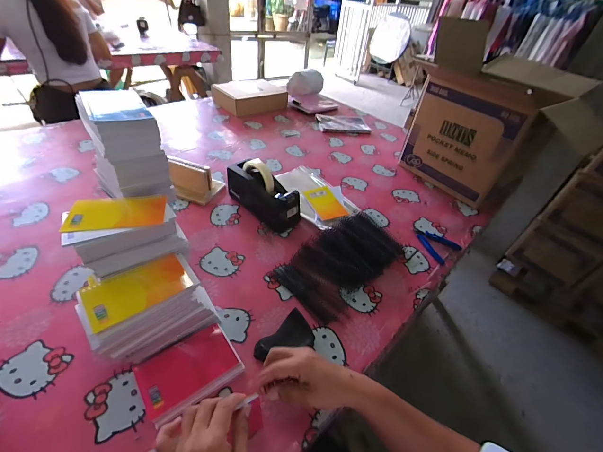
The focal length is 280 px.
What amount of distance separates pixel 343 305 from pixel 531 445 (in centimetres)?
129.1

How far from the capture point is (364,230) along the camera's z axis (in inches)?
27.34

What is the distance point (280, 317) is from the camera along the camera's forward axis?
52.0cm

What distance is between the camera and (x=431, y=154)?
90.0 cm

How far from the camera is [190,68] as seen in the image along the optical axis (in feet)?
6.612

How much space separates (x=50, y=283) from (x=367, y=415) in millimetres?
579

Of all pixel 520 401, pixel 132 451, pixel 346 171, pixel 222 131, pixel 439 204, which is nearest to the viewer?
pixel 132 451

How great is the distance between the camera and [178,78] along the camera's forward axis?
6.653 feet

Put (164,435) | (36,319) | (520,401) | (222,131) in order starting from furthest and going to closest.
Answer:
(520,401)
(222,131)
(36,319)
(164,435)

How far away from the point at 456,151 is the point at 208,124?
2.871 feet

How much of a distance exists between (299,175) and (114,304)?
0.611 m

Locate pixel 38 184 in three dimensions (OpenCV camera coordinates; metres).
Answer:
(-0.666, -0.106, 0.720)

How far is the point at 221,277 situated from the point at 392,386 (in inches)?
54.53

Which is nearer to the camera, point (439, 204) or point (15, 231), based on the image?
point (15, 231)

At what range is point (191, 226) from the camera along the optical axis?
2.182ft

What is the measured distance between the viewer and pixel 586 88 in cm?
85.9

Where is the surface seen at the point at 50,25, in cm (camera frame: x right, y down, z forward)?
(-110.7, -88.8, 125.6)

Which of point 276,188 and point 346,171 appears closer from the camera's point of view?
point 276,188

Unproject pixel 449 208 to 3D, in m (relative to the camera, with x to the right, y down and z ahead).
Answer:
(0.439, -0.051, 0.843)

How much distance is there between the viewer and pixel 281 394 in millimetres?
350

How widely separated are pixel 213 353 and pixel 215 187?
0.447 meters

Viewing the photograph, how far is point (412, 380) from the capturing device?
4.862 ft

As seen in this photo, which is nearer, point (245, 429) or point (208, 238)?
point (245, 429)
